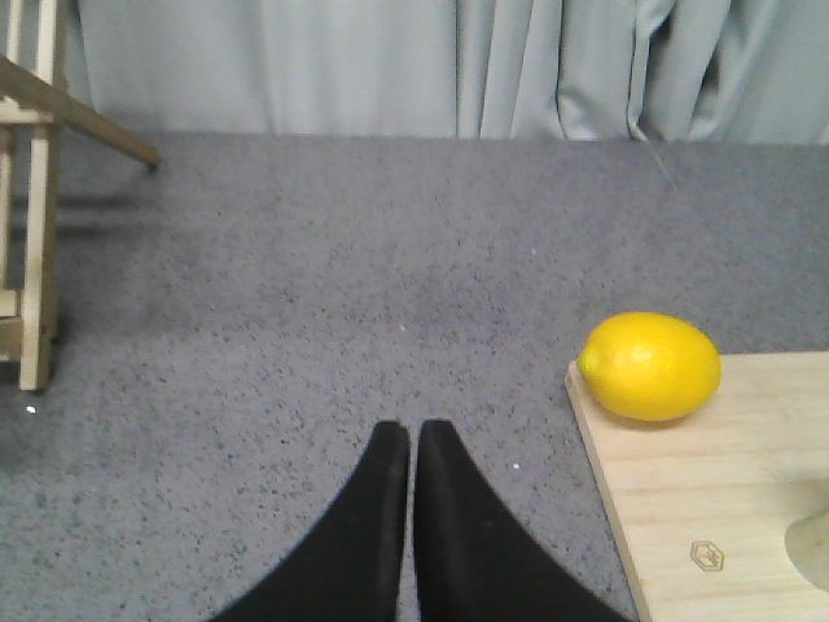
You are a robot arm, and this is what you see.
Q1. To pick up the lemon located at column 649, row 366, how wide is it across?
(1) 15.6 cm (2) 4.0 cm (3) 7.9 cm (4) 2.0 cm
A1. (3)

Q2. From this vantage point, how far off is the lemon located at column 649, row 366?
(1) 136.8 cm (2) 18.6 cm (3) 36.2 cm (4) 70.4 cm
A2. (3)

